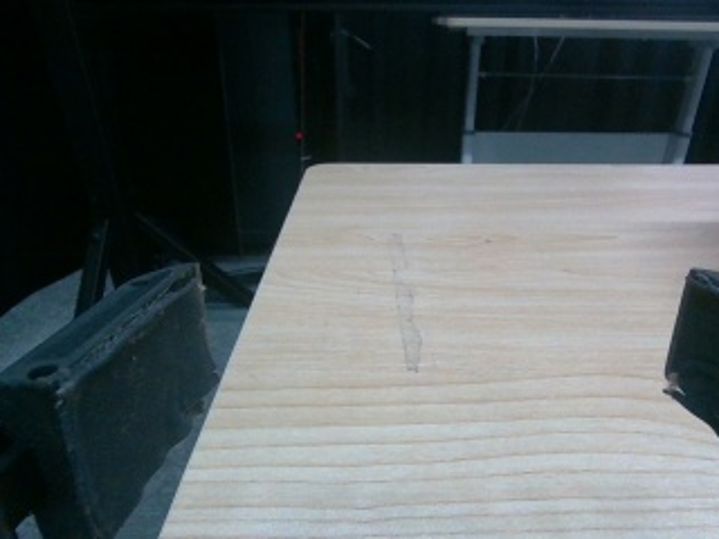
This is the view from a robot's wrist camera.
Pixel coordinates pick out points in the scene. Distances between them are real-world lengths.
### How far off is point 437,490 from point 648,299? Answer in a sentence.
I'd say 16.4 cm.

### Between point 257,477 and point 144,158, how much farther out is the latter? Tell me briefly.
108.9 cm farther.

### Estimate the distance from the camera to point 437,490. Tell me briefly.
About 15.0 cm.

